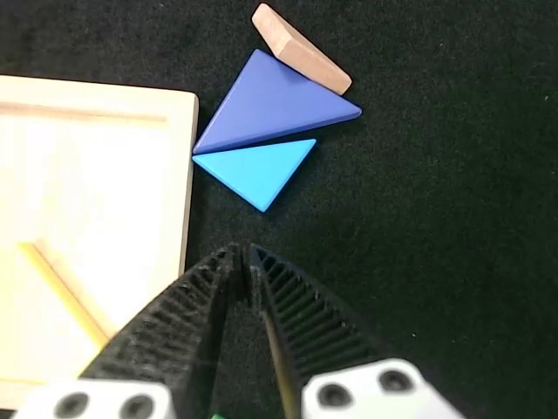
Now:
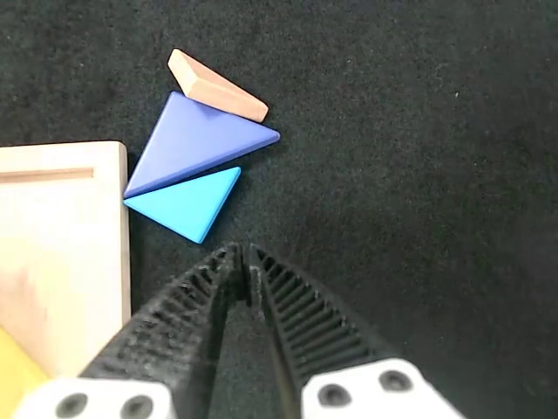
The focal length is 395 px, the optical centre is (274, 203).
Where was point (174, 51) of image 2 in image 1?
[261, 5]
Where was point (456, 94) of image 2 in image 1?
[546, 97]
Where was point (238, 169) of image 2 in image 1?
[313, 142]
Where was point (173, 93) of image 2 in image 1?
[256, 51]
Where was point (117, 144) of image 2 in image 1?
[192, 96]
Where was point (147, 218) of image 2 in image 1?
[214, 178]
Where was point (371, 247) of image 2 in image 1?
[436, 241]
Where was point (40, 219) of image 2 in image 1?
[103, 162]
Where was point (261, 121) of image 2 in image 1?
[342, 94]
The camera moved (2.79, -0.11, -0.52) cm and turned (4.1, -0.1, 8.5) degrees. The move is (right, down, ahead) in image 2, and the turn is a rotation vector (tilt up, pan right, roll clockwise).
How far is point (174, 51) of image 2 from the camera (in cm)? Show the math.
Match in image 1: (261, 5)
Lens distortion: small
Without the rotation = (261, 5) rotated by (-4.1, 0.1, -8.5) degrees = (236, 43)
Disparity in x = 236 - 174 = 62 px
Pixels from centre = 236 - 274 = -38 px
Depth = (focal length * move right - pixels from centre * move ahead) / disparity = (395 * 2.79 - (-38) * (-0.52)) / 62 = (1102.05 - 19.76) / 62 = 1082.29 / 62 = 17.5 cm
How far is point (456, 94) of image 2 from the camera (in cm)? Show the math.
Match in image 1: (546, 97)
Lens distortion: small
Without the rotation = (546, 97) rotated by (-4.1, 0.1, -8.5) degrees = (525, 89)
Disparity in x = 525 - 456 = 69 px
Pixels from centre = 525 - 274 = 251 px
Depth = (focal length * move right - pixels from centre * move ahead) / disparity = (395 * 2.79 - 251 * (-0.52)) / 69 = (1102.05 - (-130.52)) / 69 = 1232.57 / 69 = 17.9 cm
